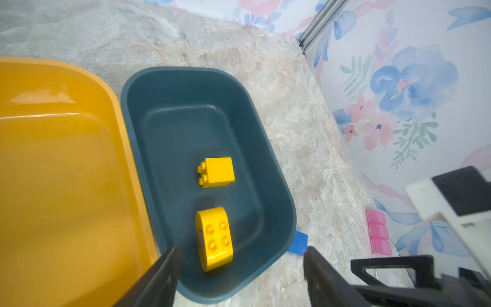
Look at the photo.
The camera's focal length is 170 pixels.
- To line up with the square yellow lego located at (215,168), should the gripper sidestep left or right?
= left
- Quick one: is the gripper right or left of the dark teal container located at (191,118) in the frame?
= right
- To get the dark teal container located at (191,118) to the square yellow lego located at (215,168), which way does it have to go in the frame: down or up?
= down
